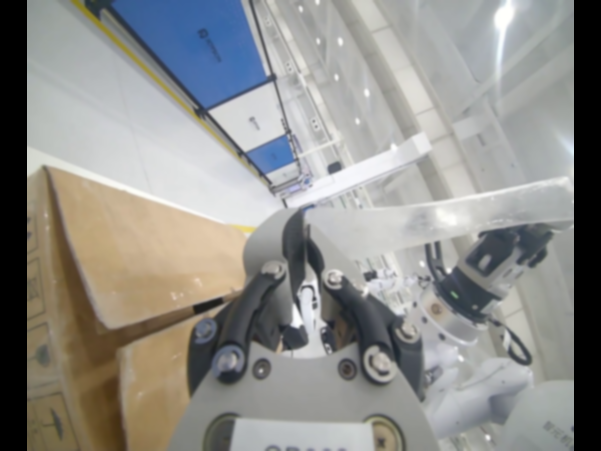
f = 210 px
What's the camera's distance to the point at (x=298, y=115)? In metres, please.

6.6 metres

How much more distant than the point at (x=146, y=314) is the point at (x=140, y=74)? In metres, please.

1.5 metres

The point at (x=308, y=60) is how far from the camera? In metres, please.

7.1 metres

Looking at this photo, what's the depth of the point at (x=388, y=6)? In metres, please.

5.4 metres

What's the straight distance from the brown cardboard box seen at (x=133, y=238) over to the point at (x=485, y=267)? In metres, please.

0.3 metres

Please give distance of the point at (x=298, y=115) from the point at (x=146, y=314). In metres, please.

7.4 metres

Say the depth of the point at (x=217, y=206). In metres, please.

2.2 metres

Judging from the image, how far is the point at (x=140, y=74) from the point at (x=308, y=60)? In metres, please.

7.4 metres

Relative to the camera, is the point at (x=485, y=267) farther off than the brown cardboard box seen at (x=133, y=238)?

Yes

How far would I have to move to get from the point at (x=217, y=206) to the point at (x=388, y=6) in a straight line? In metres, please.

7.7 metres

